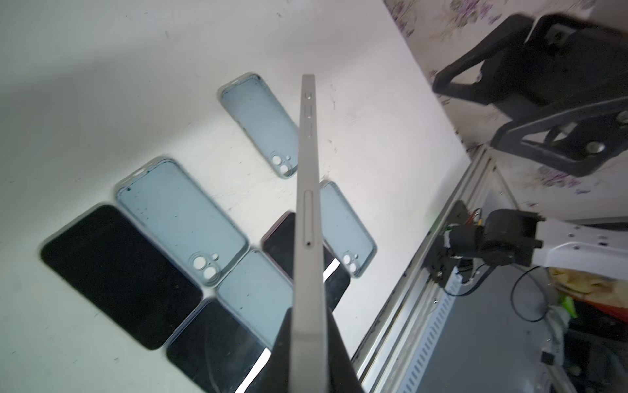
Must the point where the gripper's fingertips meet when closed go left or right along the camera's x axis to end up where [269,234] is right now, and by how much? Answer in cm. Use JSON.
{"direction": "left", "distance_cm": 5.7}

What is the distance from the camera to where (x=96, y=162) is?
24.5 cm

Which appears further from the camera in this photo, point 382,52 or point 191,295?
point 382,52

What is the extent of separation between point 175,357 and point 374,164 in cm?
40.0

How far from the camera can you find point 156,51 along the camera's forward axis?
288mm

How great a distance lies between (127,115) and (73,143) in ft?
0.192

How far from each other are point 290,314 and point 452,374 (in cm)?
54.6

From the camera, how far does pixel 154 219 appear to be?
258 millimetres

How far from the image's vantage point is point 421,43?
1.958 ft

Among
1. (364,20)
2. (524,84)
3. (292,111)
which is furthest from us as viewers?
(364,20)

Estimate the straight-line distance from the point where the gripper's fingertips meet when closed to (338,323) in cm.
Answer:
29.3

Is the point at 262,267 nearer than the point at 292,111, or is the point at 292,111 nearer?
the point at 262,267

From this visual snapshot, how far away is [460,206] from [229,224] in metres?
0.522

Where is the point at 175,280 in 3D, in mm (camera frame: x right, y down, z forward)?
(-155, 94, 255)

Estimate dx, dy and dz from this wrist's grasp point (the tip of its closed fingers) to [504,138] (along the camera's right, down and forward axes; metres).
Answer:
(0.126, -0.084, 0.047)

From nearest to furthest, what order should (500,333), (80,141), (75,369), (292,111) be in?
(75,369) → (80,141) → (292,111) → (500,333)

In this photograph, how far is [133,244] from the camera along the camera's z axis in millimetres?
243

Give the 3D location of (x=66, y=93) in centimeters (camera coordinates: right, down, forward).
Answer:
(-26.7, -10.3, 24.2)

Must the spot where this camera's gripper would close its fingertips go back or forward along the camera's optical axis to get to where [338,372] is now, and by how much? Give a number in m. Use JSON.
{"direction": "back", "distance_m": 0.033}

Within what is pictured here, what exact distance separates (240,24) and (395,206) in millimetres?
403

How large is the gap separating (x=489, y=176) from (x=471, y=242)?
0.301m

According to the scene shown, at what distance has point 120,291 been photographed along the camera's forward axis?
0.232 m

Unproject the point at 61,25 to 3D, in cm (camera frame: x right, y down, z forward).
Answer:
(-28.1, -17.8, 24.8)

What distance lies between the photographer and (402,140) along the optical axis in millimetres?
481

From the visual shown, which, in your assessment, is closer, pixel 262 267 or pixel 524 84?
pixel 524 84

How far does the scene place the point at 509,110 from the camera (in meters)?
0.206

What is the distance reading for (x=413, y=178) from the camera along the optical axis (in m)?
0.480
